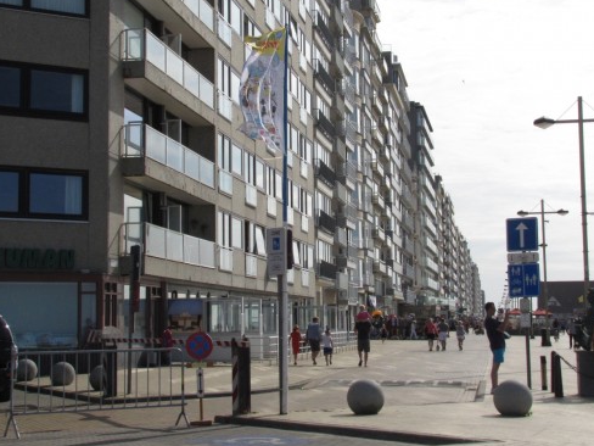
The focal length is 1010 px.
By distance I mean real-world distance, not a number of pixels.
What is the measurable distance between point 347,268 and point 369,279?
1048cm

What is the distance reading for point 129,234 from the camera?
3014cm

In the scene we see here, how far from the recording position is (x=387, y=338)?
2974 inches

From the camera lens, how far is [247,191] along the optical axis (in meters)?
42.2

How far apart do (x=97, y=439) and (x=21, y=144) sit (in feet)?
51.3

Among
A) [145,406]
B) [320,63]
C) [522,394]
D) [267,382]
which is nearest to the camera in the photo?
[522,394]

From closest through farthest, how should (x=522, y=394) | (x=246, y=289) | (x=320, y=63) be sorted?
(x=522, y=394) → (x=246, y=289) → (x=320, y=63)

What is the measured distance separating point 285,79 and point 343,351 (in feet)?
106

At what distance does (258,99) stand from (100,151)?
12164mm

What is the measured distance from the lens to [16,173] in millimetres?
28024

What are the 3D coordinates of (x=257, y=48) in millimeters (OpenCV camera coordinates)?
(-705, -3114, 17991)

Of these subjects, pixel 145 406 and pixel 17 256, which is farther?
pixel 17 256

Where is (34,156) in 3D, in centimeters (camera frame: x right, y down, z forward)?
(-729, -184, 2814)

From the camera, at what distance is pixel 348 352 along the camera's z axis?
4735 cm

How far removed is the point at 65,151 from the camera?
93.8 feet

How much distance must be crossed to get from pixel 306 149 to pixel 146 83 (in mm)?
25937

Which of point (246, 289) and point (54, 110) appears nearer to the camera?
point (54, 110)

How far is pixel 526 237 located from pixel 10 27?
15.7 m

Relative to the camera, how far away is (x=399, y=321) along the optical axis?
7813 centimetres

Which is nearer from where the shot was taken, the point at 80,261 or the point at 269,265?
the point at 269,265

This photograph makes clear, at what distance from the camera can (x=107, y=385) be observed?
1912 centimetres

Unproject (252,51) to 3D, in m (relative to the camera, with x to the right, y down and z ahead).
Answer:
(-0.79, -3.05, 17.99)

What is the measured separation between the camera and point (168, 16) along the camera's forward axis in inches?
1334
